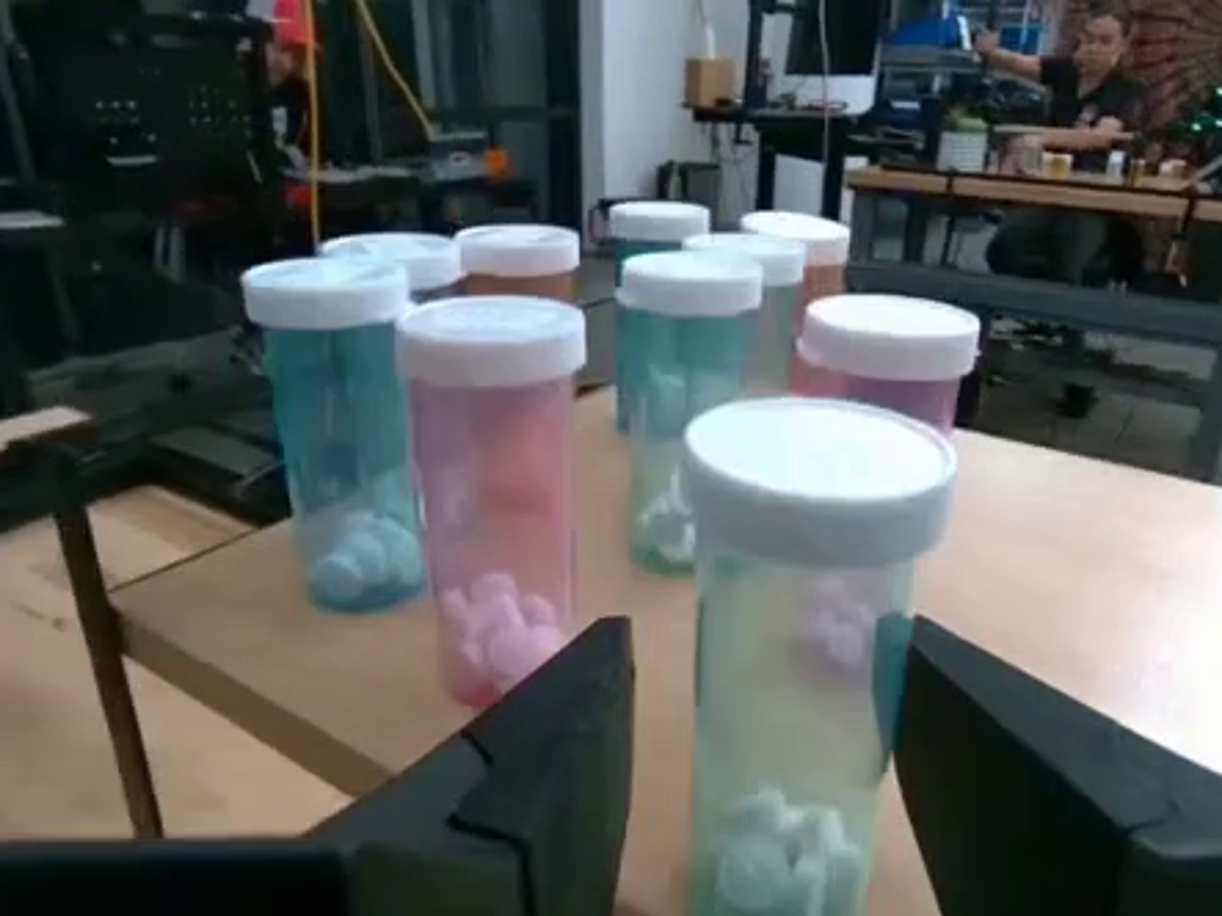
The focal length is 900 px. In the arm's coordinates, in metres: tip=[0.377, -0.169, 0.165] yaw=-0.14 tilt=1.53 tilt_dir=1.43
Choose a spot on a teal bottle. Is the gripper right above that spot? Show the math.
Teal bottle: at (809, 677)
Going straight down, the gripper lands at: (776, 650)
Error right in the picture ≈ 0.001 m
Error up in the picture ≈ -0.021 m
Picture right, in the arm's axes = (cos(yaw), sin(yaw)) = (cos(-0.14), sin(-0.14)) = (0.990, -0.140)
Picture up, in the arm's axes = (-sin(yaw), cos(yaw)) = (0.140, 0.990)
Move = error right · picture right + error up · picture up = 0.001 · (0.990, -0.140) + (-0.021) · (0.140, 0.990) = (-0.002, -0.021) m
Goal = tip + move = (0.377, -0.169) + (-0.002, -0.021) = (0.375, -0.190) m
Length of the move = √((-0.002)² + (-0.021)²) = 0.021 m
Lined up (within 0.02 m)? 0.021 ≥ 0.02, so no
